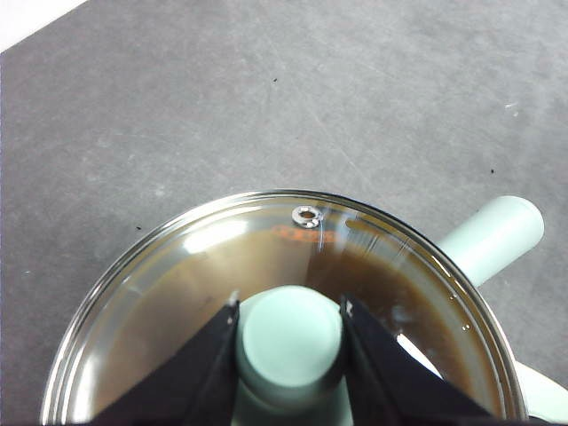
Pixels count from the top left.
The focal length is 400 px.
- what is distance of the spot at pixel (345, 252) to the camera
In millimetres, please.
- 173mm.
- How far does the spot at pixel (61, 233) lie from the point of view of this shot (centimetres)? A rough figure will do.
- 33cm.
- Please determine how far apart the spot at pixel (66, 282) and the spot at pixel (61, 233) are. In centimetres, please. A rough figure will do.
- 5cm.
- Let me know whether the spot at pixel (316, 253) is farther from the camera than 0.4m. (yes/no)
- No.
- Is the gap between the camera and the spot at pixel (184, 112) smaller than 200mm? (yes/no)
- No.
